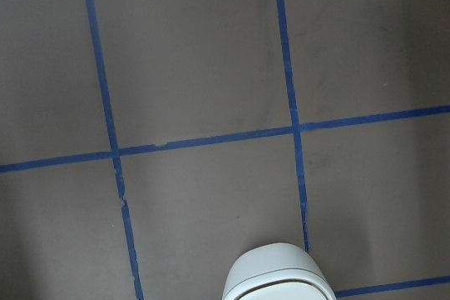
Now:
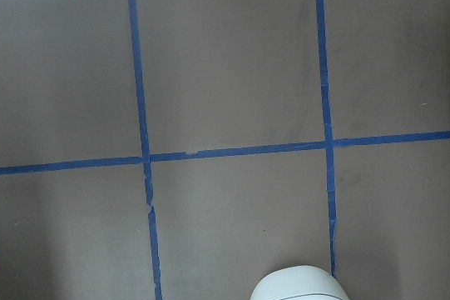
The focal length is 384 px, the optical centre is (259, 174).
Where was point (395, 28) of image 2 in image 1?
[354, 11]
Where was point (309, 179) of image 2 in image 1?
[278, 164]
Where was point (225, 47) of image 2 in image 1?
[186, 37]
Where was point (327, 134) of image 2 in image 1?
[293, 119]
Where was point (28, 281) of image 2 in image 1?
[4, 282]
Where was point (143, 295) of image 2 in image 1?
[122, 288]
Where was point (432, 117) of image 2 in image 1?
[394, 97]
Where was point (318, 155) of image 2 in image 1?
[286, 140]
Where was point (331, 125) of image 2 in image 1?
[297, 110]
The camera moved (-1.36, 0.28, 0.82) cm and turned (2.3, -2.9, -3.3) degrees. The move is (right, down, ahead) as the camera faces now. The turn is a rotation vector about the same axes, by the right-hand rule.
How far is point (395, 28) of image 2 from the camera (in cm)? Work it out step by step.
Same point in image 1: (354, 11)
Lens distortion: small
Without the rotation = (354, 11) rotated by (-2.3, 2.9, 3.3) degrees = (382, 33)
Shift in x = 382 - 395 = -13 px
Pixels from centre = 382 - 259 = 123 px
Depth = (focal length · move right - pixels from centre · move ahead) / shift = (384 · (-1.36) - 123 · 0.82) / (-13) = (-522.24 - 100.86) / (-13) = -623.1 / (-13) = 47.9 cm
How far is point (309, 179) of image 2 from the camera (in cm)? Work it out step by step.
Same point in image 1: (278, 164)
Lens distortion: small
Without the rotation = (278, 164) rotated by (-2.3, 2.9, 3.3) degrees = (298, 181)
Shift in x = 298 - 309 = -11 px
Pixels from centre = 298 - 259 = 39 px
Depth = (focal length · move right - pixels from centre · move ahead) / shift = (384 · (-1.36) - 39 · 0.82) / (-11) = (-522.24 - 31.98) / (-11) = -554.22 / (-11) = 50.4 cm
